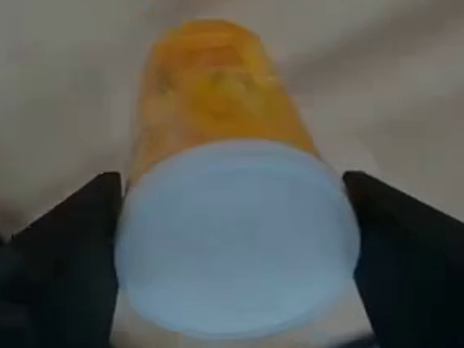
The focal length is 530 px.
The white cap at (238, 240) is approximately 39 millimetres in width.
